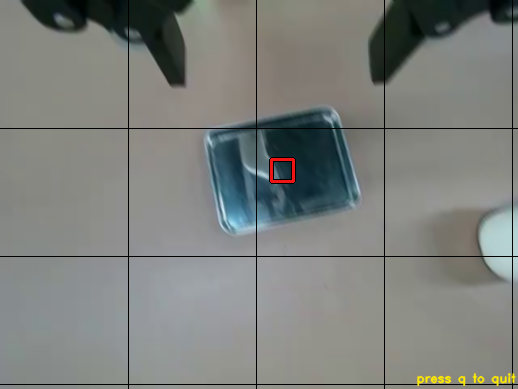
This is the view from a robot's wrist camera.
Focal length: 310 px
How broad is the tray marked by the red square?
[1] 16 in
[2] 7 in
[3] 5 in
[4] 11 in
4
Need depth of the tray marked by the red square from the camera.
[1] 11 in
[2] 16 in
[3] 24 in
3
